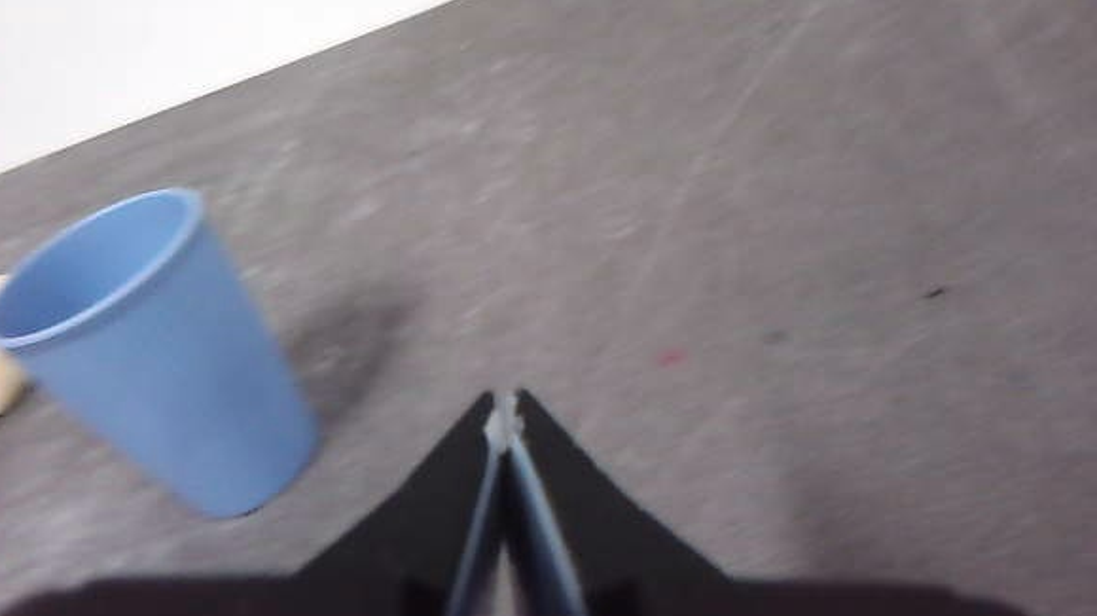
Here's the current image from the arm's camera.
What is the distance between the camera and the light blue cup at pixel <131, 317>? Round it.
Roughly 26 centimeters from the viewpoint.
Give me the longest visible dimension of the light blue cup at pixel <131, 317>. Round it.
I'd guess 12 centimeters.
